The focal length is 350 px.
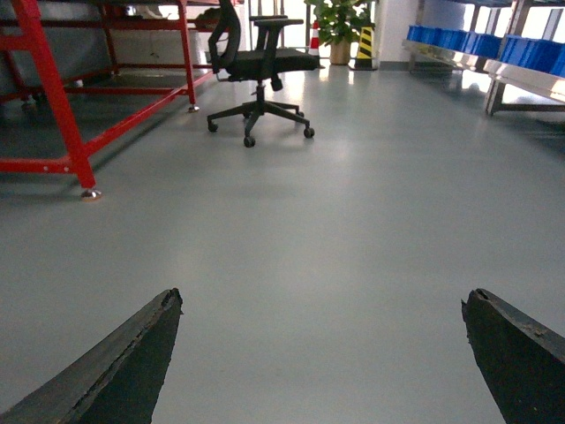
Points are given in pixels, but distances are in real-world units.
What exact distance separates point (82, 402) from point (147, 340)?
0.79 inches

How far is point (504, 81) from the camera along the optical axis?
213.3 centimetres

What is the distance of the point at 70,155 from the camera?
131.0cm

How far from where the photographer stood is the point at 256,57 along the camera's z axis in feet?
6.005

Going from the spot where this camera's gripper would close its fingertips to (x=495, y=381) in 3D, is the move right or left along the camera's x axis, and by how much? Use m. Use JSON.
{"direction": "right", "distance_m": 0.042}

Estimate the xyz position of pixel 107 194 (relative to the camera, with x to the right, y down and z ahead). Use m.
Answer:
(-0.736, -0.104, 1.430)

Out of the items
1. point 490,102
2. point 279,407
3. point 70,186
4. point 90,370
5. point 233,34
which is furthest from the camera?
point 490,102

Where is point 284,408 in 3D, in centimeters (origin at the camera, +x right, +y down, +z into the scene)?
(-0.8, 36.3, 68.1)

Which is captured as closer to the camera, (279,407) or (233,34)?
(279,407)

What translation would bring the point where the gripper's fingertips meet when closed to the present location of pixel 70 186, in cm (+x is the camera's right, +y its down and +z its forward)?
(-93.5, -16.5, 139.1)

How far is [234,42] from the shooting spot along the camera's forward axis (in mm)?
1778

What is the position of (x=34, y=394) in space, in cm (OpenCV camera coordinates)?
(-4.8, 3.3, 6.6)

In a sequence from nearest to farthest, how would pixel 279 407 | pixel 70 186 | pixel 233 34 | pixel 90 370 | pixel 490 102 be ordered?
pixel 90 370
pixel 279 407
pixel 70 186
pixel 233 34
pixel 490 102

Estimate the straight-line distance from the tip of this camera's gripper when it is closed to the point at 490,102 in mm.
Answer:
2894

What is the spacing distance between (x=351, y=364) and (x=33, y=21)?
1.328 meters

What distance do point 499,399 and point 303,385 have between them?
70.2 centimetres

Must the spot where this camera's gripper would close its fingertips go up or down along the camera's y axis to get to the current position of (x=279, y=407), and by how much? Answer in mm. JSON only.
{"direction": "down", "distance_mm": 340}

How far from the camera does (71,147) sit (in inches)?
50.77

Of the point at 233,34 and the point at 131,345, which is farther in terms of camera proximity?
the point at 233,34

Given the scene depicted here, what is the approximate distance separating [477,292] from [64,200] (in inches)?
62.73

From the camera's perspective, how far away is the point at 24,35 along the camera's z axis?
3.580 feet

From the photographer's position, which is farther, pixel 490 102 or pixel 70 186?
pixel 490 102

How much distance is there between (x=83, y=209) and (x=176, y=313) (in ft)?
4.709

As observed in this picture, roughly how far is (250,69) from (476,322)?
1925 millimetres

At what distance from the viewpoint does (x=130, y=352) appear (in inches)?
3.04

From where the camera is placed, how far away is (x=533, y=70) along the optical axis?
6.254 feet

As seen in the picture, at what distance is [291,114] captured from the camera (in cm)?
206.5
